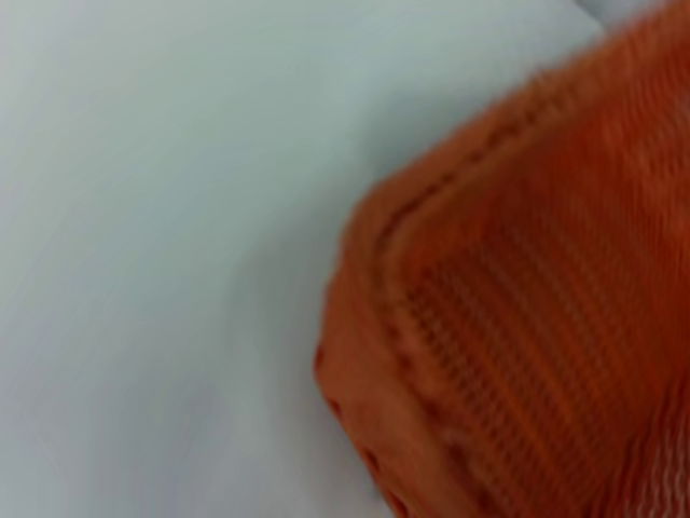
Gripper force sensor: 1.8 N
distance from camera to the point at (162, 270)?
0.222 metres.
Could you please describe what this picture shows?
A blurry close-up shows an orange-red piece of mesh-like fabric with a stitched edge against a plain, pale surface.
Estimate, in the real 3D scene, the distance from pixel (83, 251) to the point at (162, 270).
0.025 metres.
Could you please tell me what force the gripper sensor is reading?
1.8 N
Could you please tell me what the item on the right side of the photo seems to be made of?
Mesh-like fabric
